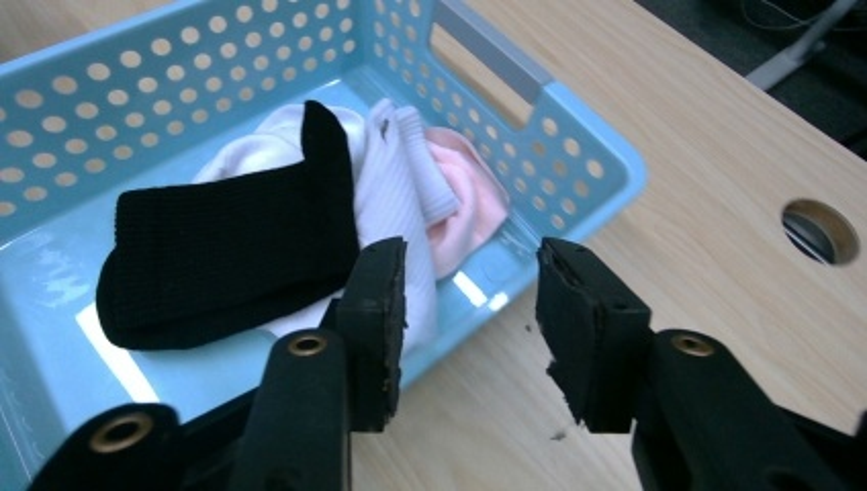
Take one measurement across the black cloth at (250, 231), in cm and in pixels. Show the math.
Real size ≈ 13.2 cm
Edge pixels: (97, 307), (352, 182)
Apparent size = √((352 - 97)² + (307 - 182)²) = 284 px
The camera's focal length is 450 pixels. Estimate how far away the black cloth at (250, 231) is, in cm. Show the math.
Distance = focal length · real size / apparent size = 450 · 13.2 / 284 = 20.9 cm
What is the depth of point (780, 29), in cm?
137.0
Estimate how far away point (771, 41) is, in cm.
134.9
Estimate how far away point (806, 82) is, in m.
1.271
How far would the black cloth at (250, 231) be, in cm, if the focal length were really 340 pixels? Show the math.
Distance = focal length · real size / apparent size = 340 · 13.2 / 284 = 15.8 cm
